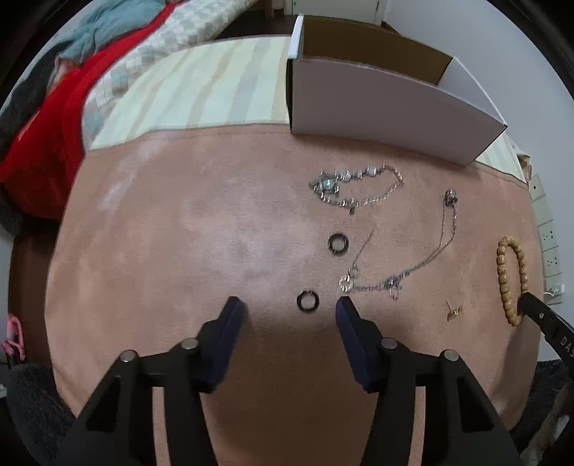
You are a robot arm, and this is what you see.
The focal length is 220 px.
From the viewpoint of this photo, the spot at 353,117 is 13.6 cm away.
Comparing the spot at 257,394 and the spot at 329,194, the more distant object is the spot at 329,194.
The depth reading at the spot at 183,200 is 14.6 cm.
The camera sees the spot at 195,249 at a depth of 13.5 cm.
